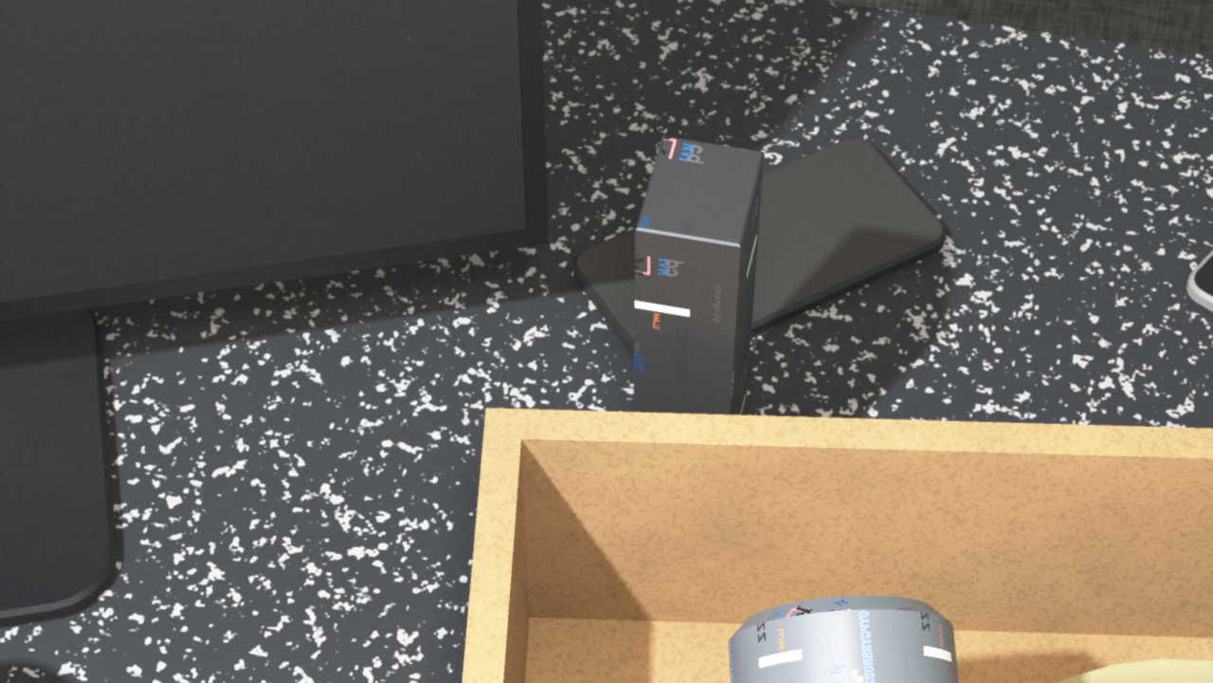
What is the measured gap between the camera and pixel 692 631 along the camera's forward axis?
0.953 m

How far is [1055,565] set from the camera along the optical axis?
91.6 centimetres

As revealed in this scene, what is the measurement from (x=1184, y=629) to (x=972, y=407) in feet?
0.452

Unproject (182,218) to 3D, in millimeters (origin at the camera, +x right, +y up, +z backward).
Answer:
(-162, 47, -915)

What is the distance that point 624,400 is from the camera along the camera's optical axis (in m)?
1.031

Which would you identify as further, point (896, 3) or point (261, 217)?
point (896, 3)

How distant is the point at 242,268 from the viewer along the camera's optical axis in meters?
0.943

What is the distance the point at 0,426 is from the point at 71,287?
0.352 feet

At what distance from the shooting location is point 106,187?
894 mm

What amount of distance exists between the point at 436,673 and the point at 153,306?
0.232 meters

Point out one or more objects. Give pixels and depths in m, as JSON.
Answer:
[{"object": "box", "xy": [696, 279], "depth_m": 0.851}]

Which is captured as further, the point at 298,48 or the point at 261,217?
the point at 261,217

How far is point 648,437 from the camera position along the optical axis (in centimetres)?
86.8

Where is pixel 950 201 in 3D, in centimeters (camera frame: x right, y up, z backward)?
(15.9, 6.4, -110.6)

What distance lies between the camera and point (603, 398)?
3.386 feet

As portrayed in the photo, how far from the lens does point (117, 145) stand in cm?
87.9

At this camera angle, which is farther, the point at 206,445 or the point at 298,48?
the point at 206,445

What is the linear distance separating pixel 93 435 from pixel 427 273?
168 millimetres
